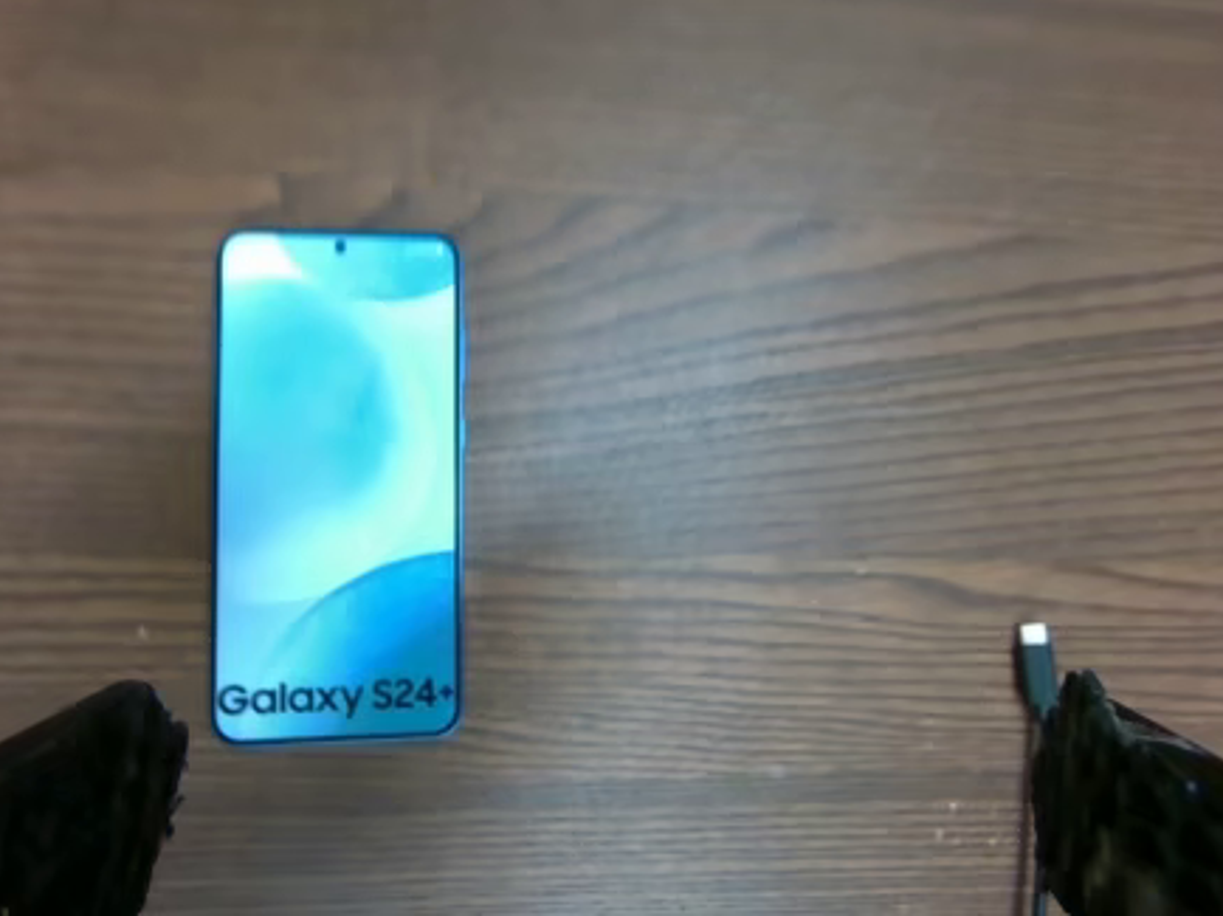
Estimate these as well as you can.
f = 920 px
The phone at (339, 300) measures 7 centimetres across.
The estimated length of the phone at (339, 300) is 16 centimetres.
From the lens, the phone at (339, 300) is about 29 centimetres away.
